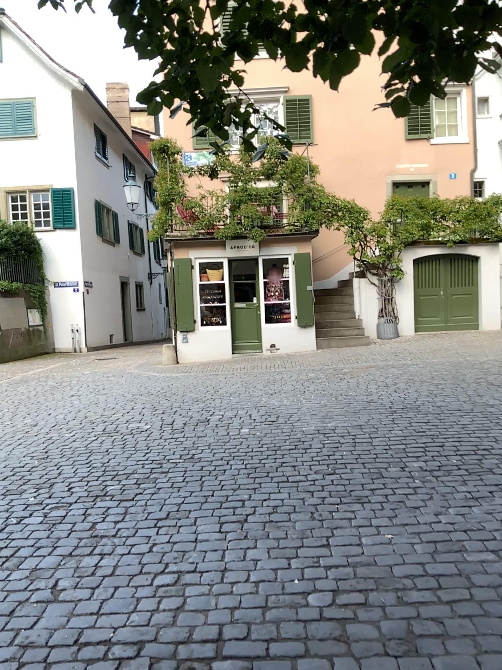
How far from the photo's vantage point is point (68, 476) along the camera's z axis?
4883 millimetres

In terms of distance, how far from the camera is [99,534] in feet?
12.0

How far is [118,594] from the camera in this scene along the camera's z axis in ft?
9.48

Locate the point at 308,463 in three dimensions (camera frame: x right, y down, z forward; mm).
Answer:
(490, 1128, 4816)

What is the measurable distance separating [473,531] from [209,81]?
2900 mm

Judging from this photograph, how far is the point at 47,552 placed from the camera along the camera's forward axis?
3.42m

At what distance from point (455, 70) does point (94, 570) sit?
3133mm

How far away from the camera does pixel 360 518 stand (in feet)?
12.0

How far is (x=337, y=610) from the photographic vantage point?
8.69ft

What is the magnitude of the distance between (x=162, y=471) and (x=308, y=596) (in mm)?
2377

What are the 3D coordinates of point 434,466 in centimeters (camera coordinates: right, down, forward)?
(147, 107, 449)

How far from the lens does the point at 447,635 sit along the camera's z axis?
2408mm

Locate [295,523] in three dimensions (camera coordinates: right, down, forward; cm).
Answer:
(28, 124, 363)

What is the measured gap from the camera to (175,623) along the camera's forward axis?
261cm

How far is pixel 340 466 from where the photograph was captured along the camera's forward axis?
15.4 feet
